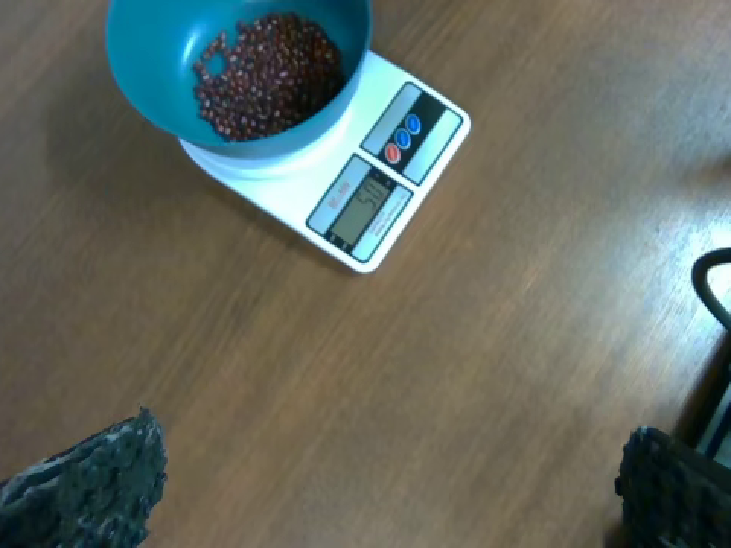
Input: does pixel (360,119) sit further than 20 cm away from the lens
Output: yes
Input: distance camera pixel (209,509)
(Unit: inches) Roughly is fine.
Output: 14 in
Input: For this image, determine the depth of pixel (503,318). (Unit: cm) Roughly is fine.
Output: 37 cm
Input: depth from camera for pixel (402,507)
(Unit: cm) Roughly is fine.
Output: 35 cm
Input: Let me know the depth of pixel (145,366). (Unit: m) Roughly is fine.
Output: 0.39 m
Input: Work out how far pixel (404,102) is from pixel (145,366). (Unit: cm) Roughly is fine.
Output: 28 cm
